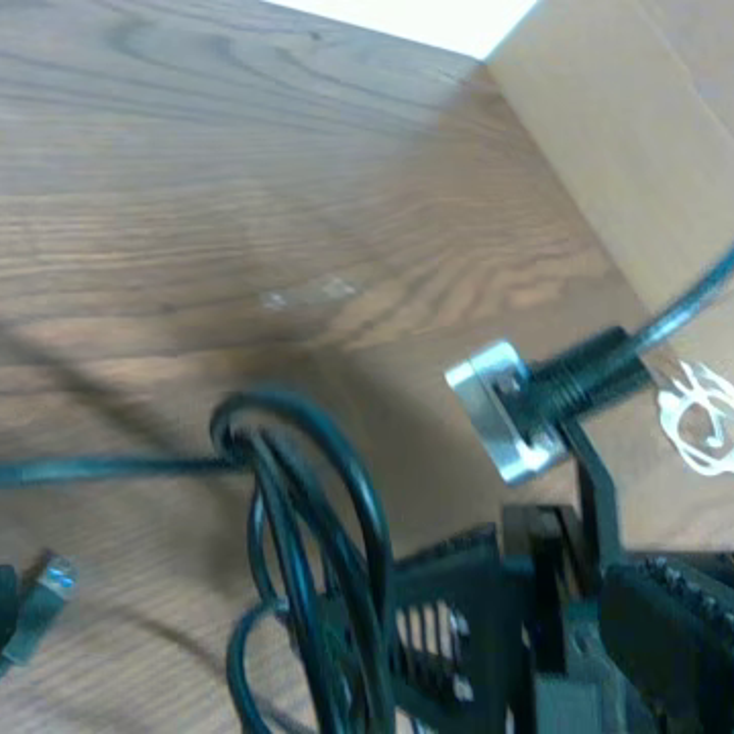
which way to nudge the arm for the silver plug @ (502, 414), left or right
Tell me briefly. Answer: That's right.
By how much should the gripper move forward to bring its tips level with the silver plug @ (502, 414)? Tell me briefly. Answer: Around 97 millimeters to go.
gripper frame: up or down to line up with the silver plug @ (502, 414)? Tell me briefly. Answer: Go down.
